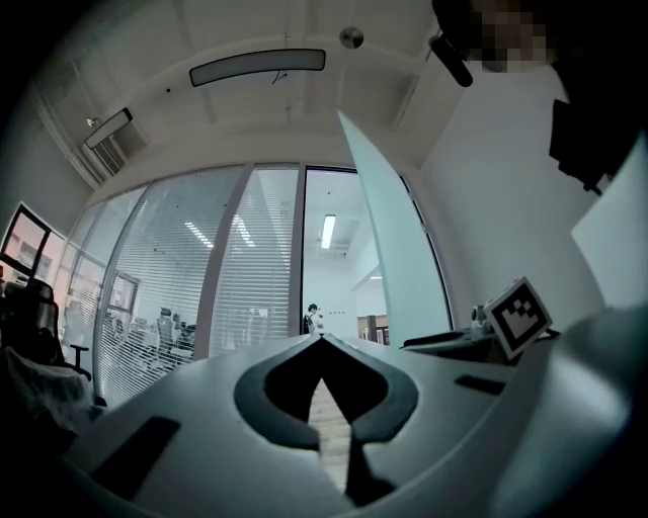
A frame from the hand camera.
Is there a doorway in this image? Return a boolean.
True
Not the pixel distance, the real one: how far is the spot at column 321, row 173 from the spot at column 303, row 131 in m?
0.81 metres
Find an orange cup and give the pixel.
The camera can't see the orange cup from here.
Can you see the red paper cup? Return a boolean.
False
